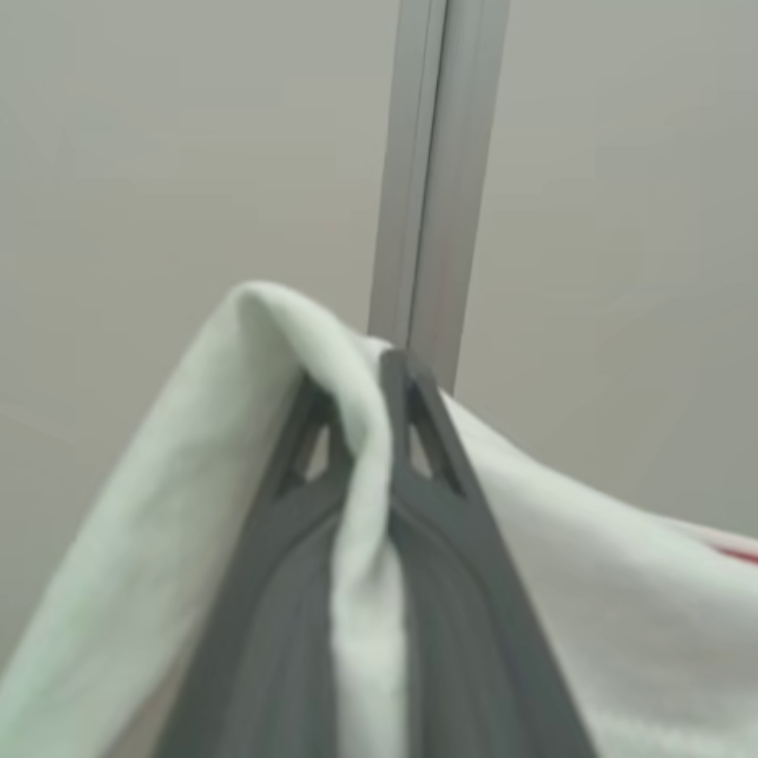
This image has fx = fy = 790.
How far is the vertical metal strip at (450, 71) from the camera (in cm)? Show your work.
Real size ≈ 6.5 cm
Endpoints: (397, 65), (499, 77)
Apparent size = √((499 − 397)² + (77 − 65)²) = 103 px
Depth = focal length × real size ÷ apparent size = 790 × 6.5 ÷ 103 = 49.9 cm
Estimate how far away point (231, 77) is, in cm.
43.0
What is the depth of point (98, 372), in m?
0.449
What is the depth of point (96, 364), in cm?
44.8
